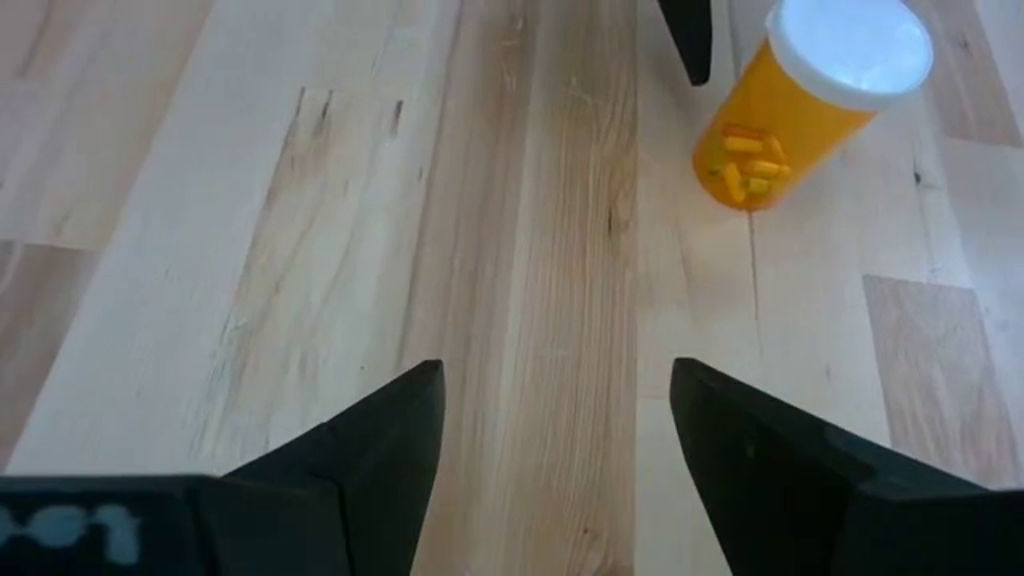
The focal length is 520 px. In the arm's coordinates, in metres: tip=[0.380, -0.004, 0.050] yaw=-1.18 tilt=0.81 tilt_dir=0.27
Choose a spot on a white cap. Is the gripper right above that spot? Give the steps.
White cap: at (852, 45)
Spot straight below the gripper: (528, 433)
Gap right in the image ~ 0.080 m
Gap up in the image ~ 0.091 m
Image right, in the arm's axes = (cos(yaw), sin(yaw)) = (cos(-1.18), sin(-1.18)) = (0.381, -0.925)
Image up, in the arm's axes = (-sin(yaw), cos(yaw)) = (0.925, 0.381)
Move = gap right * image right + gap up * image up = 0.080 * (0.381, -0.925) + 0.091 * (0.925, 0.381) = (0.115, -0.039) m
Goal = tip + move = (0.380, -0.004) + (0.115, -0.039) = (0.495, -0.043) m
Distance to move = sqrt(0.115**2 + (-0.039)**2) = 0.121 m
Lined up (within 0.02 m)? 0.121 >= 0.02, so no
